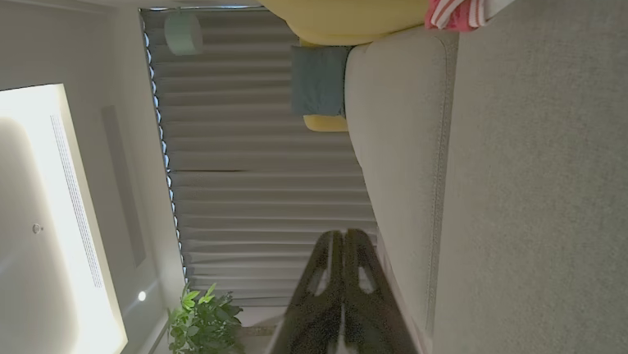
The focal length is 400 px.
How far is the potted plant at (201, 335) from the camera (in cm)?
357.6
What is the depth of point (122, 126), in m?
3.772
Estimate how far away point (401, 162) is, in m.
0.733
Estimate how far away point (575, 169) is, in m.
0.187
